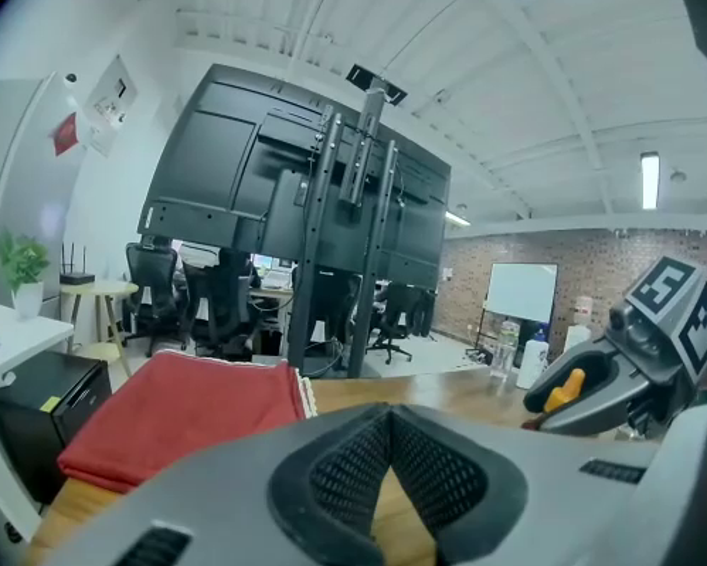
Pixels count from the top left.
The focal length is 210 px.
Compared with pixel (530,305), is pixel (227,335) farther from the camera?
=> no
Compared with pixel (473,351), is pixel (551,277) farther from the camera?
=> no
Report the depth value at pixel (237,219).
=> 0.64 m, roughly.
